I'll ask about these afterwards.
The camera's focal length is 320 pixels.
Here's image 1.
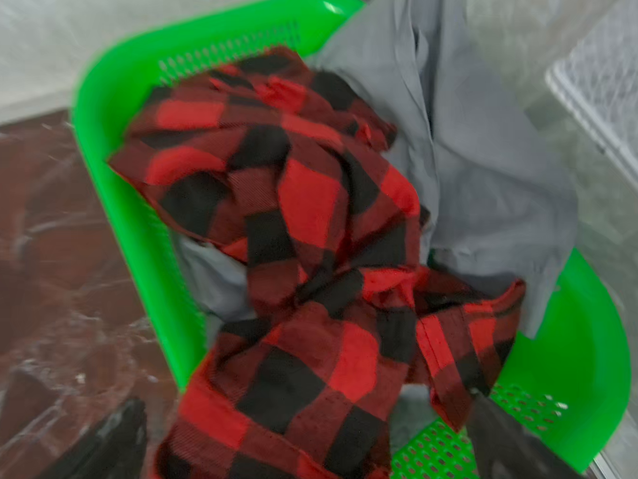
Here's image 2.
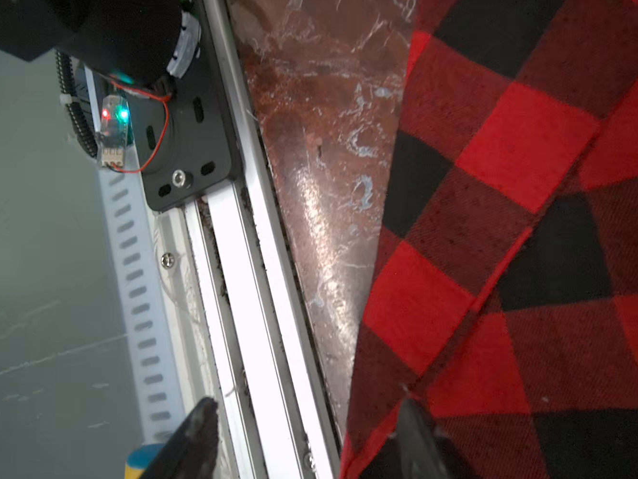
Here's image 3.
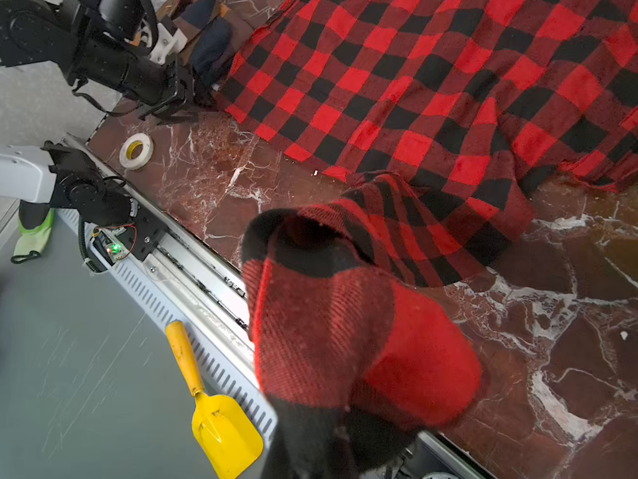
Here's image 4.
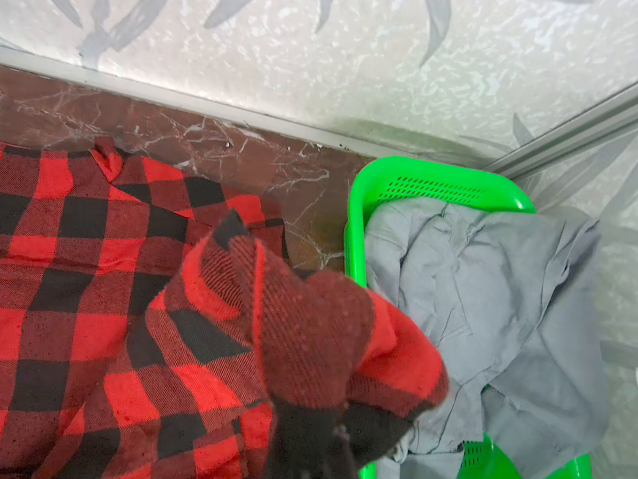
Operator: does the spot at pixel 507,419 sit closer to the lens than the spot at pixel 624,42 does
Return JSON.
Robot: {"result": false}
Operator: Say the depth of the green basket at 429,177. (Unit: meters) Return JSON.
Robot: {"result_m": 0.382}
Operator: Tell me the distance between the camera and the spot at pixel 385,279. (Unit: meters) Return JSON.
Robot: {"result_m": 0.378}
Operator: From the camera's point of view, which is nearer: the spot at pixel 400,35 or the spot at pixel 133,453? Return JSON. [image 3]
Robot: {"result": "spot at pixel 133,453"}
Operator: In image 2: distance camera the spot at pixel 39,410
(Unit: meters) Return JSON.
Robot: {"result_m": 0.248}
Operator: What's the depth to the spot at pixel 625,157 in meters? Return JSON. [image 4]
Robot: {"result_m": 0.403}
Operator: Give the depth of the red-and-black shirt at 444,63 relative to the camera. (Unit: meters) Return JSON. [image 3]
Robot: {"result_m": 0.464}
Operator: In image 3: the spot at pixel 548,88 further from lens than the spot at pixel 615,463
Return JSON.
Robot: {"result": true}
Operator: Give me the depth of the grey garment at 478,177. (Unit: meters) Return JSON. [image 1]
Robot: {"result_m": 0.256}
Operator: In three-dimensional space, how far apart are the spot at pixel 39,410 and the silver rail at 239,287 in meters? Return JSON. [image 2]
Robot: {"result_m": 0.208}
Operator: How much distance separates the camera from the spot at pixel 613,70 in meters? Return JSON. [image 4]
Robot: {"result_m": 0.364}
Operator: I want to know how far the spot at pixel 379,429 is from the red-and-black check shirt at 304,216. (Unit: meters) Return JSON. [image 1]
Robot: {"result_m": 0.140}
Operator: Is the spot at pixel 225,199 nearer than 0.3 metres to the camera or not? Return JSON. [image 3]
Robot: {"result": false}
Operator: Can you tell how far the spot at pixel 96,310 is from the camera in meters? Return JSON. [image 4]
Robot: {"result_m": 0.297}
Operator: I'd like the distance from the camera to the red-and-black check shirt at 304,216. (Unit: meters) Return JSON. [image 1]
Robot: {"result_m": 0.195}
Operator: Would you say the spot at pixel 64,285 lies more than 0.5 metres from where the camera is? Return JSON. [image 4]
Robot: {"result": false}
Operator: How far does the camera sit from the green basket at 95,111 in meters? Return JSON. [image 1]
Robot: {"result_m": 0.212}
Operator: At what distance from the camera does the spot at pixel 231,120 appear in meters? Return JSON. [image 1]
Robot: {"result_m": 0.201}
